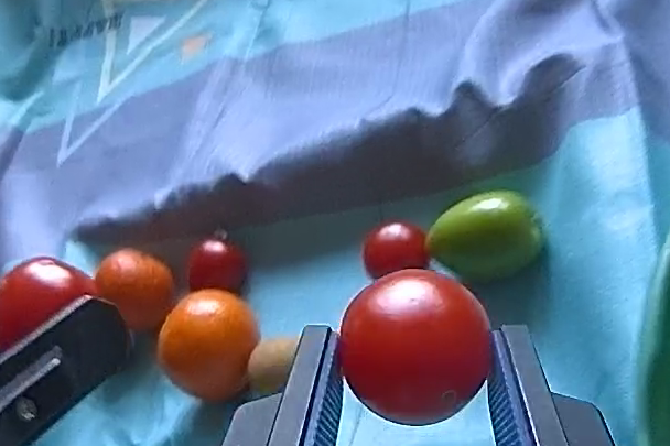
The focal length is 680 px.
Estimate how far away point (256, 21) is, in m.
0.469
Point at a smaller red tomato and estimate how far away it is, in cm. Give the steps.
Location: (417, 347)
Opposite edges: (360, 291), (470, 401)
Apparent span = sqrt((470 - 360)^2 + (401 - 291)^2) = 156 px
Actual span: about 2.7 cm
Depth = focal length * actual span / apparent span = 680 * 2.7 / 156 = 11.8 cm
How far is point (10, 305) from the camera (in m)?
0.141
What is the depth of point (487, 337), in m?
0.117
